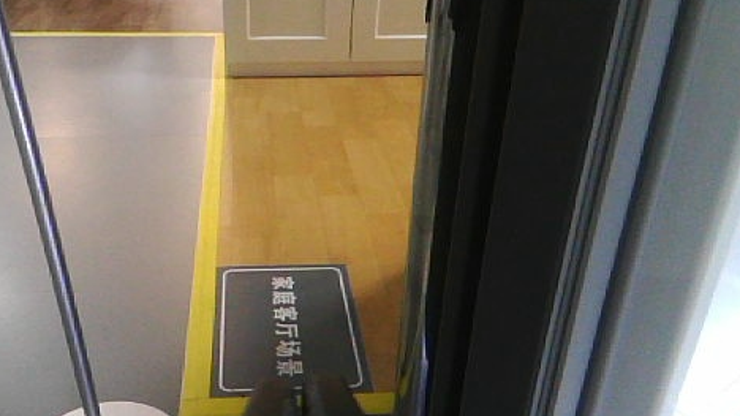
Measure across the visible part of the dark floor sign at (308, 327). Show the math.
Actual size ≈ 30.2 cm
Edges: (218, 331), (358, 326)
Size in pixels = √((358 - 218)² + (331 - 326)²) = 140 px
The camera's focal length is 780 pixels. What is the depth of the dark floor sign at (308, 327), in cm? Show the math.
Depth = focal length × actual size / size in pixels = 780 × 30.2 / 140 = 168.3 cm
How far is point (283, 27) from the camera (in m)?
3.04
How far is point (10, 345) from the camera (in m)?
1.65
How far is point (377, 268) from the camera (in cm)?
189.7
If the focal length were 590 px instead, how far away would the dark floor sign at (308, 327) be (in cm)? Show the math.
Depth = focal length × actual size / size in pixels = 590 × 30.2 / 140 = 127.3 cm
